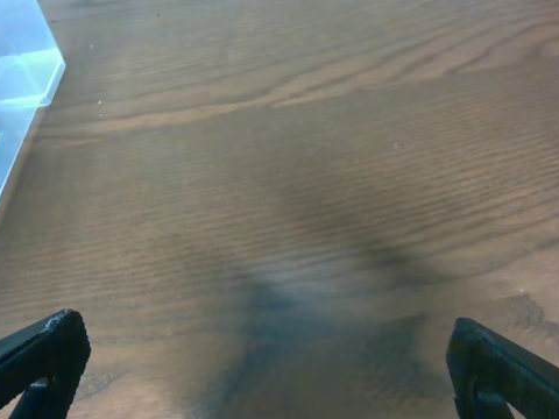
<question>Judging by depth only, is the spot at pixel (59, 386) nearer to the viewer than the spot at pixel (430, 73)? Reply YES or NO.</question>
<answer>YES.</answer>
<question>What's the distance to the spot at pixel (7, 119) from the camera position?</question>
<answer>~31.0 cm.</answer>
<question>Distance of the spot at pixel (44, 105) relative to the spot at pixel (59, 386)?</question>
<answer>~31.6 cm.</answer>
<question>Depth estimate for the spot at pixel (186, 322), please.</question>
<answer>~20.3 cm.</answer>
